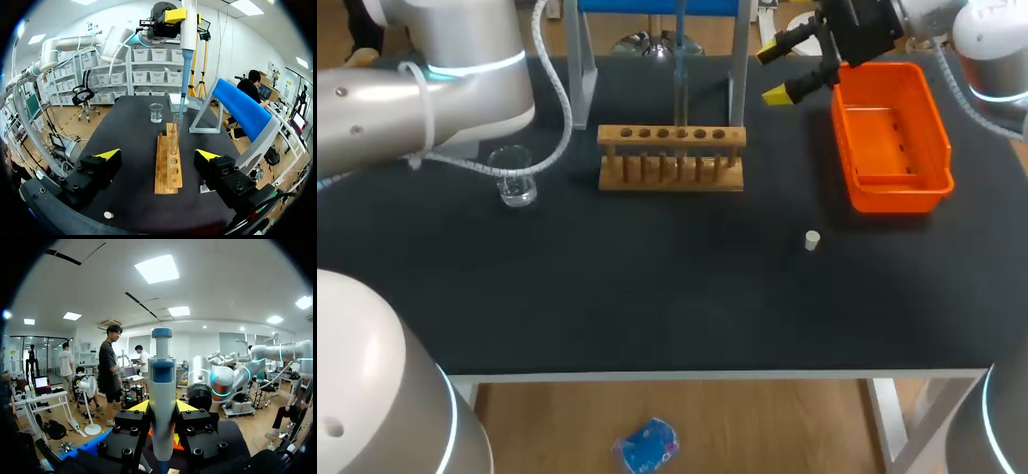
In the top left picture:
| camera depth of the surface at [96, 104] | 2.28 m |
| the test tube @ [174, 137]-the surface at [96, 103] closer to camera | the test tube @ [174, 137] |
| viewer distance to the surface at [133, 54] | 1.69 m |
| the surface at [93, 117] depth from viewpoint | 1.84 m |
| the surface at [107, 102] depth | 2.08 m |
